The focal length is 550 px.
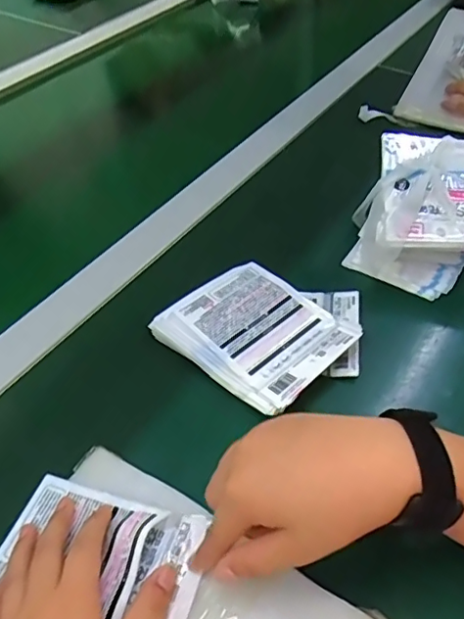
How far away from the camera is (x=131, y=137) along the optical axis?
5.777 ft

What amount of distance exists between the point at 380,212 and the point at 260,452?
30.2cm

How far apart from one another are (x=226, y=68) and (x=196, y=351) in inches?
41.46

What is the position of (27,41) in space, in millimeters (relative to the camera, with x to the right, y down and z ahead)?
(-381, -502, 1053)

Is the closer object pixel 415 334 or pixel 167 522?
pixel 167 522

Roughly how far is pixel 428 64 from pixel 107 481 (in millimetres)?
769

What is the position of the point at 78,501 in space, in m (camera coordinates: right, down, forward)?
(-0.108, 0.136, 0.397)

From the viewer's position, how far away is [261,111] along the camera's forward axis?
1.60m

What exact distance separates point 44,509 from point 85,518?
0.101 feet

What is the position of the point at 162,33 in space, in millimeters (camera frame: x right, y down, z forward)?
(-163, -645, 1299)

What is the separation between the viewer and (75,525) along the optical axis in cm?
38.4

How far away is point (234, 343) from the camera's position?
47.1 cm

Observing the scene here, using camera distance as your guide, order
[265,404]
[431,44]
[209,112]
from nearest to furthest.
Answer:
[265,404] < [431,44] < [209,112]

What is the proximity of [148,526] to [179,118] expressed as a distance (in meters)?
1.40

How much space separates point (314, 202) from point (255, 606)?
0.67 m

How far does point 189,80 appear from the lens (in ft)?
4.69

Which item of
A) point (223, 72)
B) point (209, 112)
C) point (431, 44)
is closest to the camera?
point (431, 44)

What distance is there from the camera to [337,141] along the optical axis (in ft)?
2.57

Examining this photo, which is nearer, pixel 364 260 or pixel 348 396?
pixel 348 396

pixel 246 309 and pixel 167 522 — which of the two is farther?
pixel 246 309

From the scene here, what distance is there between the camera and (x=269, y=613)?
33.3 cm

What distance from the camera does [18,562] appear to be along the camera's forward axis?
1.166 feet

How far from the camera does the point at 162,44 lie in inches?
52.86
